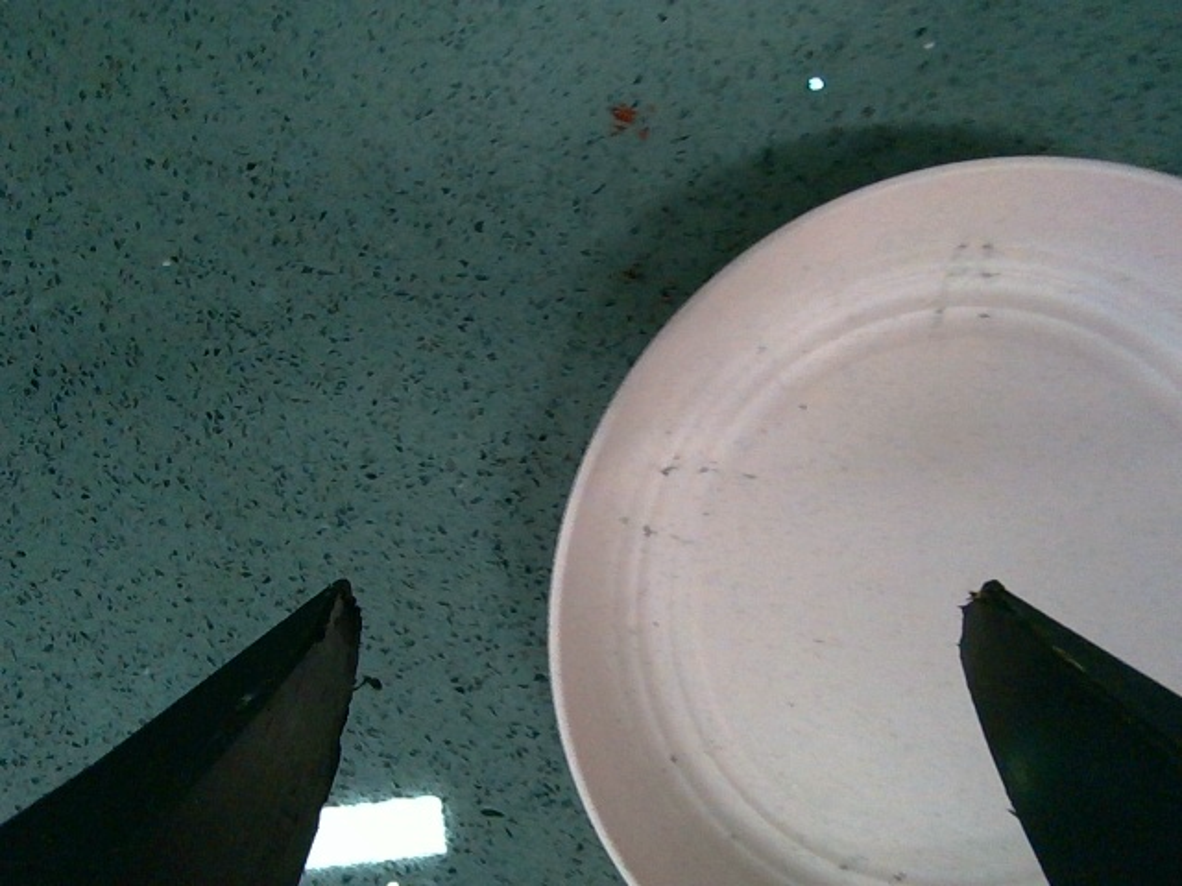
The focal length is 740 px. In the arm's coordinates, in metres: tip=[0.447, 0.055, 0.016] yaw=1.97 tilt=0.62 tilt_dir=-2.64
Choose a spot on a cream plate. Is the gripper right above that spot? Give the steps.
Cream plate: at (916, 401)
Spot straight below the gripper: (642, 565)
Error right in the image ≈ 0.076 m
Error up in the image ≈ 0.046 m
Image right, in the arm's axes = (cos(yaw), sin(yaw)) = (cos(1.97), sin(1.97)) = (-0.389, 0.921)
Image up, in the arm's axes = (-sin(yaw), cos(yaw)) = (-0.921, -0.389)
Move = error right × image right + error up × image up = 0.076 × (-0.389, 0.921) + 0.046 × (-0.921, -0.389) = (-0.072, 0.052) m
Target = tip + move = (0.447, 0.055) + (-0.072, 0.052) = (0.375, 0.107) m
Distance to move = √((-0.072)² + 0.052²) = 0.089 m
Lined up (within 0.02 m)? 0.089 ≥ 0.02, so no
